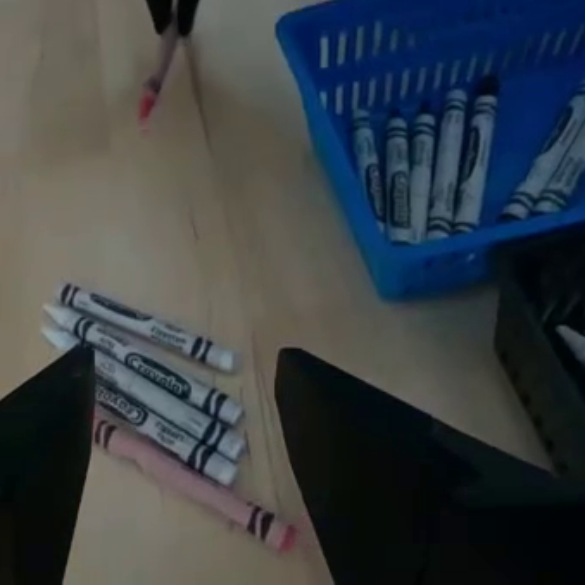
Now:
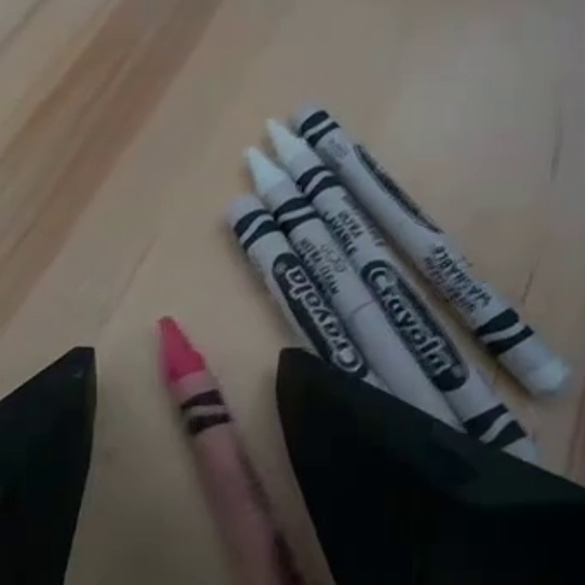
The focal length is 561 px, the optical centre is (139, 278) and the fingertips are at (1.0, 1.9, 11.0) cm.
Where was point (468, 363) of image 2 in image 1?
[189, 380]
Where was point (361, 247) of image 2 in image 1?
[118, 351]
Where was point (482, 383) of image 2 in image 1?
[199, 385]
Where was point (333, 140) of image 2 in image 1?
[79, 300]
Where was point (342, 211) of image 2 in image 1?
[100, 337]
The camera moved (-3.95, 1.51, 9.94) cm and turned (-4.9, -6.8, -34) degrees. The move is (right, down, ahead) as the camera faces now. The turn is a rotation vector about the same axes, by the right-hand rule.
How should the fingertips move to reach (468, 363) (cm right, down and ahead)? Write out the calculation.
Match in image 1: (189, 380)
Lens distortion: small
Without the rotation = (189, 380) rotated by (4.9, 6.8, 34) degrees = (200, 364)
Parallax in x = 200 - 468 = -268 px
Pixels from centre = 200 - 139 = 61 px
Depth = (focal length * move right - pixels from centre * move ahead) / parallax = (561 * (-3.95) - 61 * 9.94) / (-268) = (-2215.95 - 606.34) / (-268) = -2822.29 / (-268) = 10.5 cm
Right of the camera = (x - centre x) * depth / focal length = (468 - 139) * 10.5 / 561 = 6.2 cm
Down from the camera = (y - centre y) * depth / focal length = (363 - 278) * 10.5 / 561 = 1.6 cm
From the fingertips = (right, down, depth) - fingertips = (6.2, 1.6, 10.5) - (1.0, 1.9, 11.0) = (5.2, -0.3, -0.5) cm
Would closing now pinch that exact spot? no
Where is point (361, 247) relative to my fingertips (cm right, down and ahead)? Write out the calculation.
Match in image 1: (118, 351)
Lens distortion: small
Without the rotation = (118, 351) rotated by (4.9, 6.8, 34) degrees = (158, 300)
Parallax in x = 158 - 361 = -203 px
Pixels from centre = 158 - 139 = 19 px
Depth = (focal length * move right - pixels from centre * move ahead) / parallax = (561 * (-3.95) - 19 * 9.94) / (-203) = (-2215.95 - 188.86) / (-203) = -2404.81 / (-203) = 11.8 cm
Right of the camera = (x - centre x) * depth / focal length = (361 - 139) * 11.8 / 561 = 4.7 cm
Down from the camera = (y - centre y) * depth / focal length = (247 - 278) * 11.8 / 561 = -0.7 cm
From the fingertips = (right, down, depth) - fingertips = (4.7, -0.7, 11.8) - (1.0, 1.9, 11.0) = (3.7, -2.6, 0.8) cm
Would closing now pinch that exact spot? no
